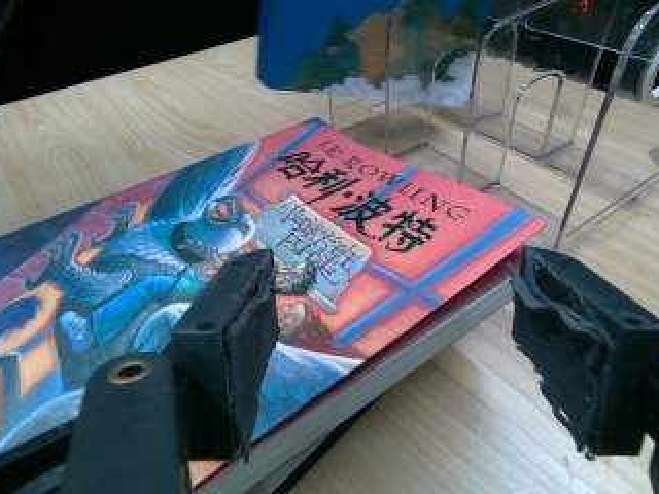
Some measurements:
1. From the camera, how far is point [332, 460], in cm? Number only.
19.7
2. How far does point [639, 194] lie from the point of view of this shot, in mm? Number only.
314
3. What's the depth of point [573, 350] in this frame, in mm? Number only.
75
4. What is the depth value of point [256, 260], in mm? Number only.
94
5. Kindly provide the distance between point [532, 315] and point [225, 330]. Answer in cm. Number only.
5.9
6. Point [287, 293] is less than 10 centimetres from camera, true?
Nope.
